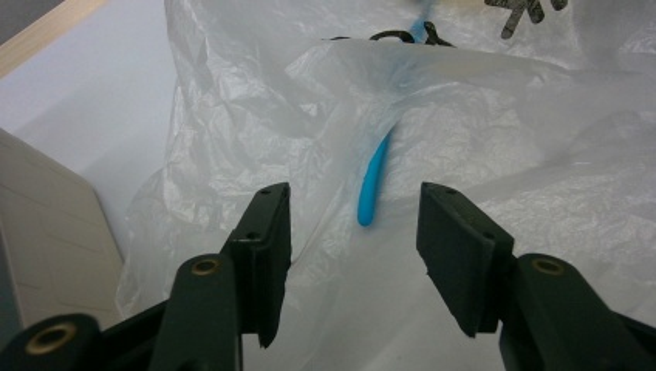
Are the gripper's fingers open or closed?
Open

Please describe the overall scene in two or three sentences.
A black two-fingered gripper is positioned above a crumpled, translucent plastic bag with dark printed markings near the top. A slender blue object protrudes from beneath or within the plastic, between the gripper's fingers. A pale box-like object and a light wooden edge are visible on the left side.

Estimate how far from the lens the spot at (548, 282) is. (in inches)
2.5

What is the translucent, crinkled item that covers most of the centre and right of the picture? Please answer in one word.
Bag

What's the camera's distance to the spot at (379, 88), in inches?
7.7

Range to the point at (375, 180), in inches?
6.6

